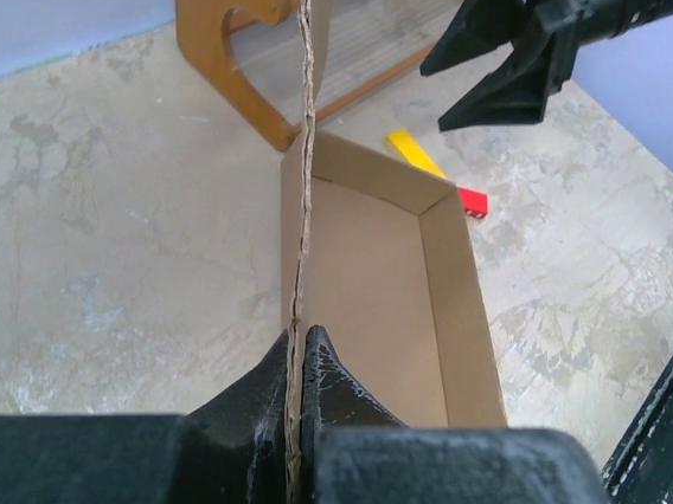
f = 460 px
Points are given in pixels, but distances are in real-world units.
How distant is point (479,142) from point (134,401)? A rough figure will do.
Answer: It's about 51 cm.
How distant is point (247,51) from point (512,200)? A rough figure will do.
Answer: It's about 39 cm.
How distant is point (565,133) from point (610,176)? A rough figure will do.
Answer: It's about 9 cm.
